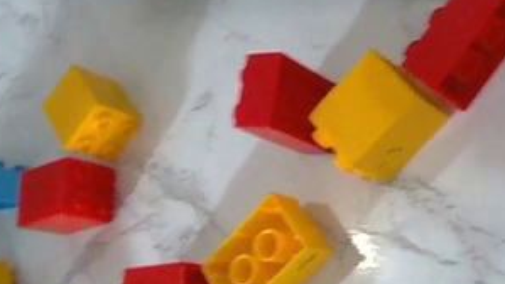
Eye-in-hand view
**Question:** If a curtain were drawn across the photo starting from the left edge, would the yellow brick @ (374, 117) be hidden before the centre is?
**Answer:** no

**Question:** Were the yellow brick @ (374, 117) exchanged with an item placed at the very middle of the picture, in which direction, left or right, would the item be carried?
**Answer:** right

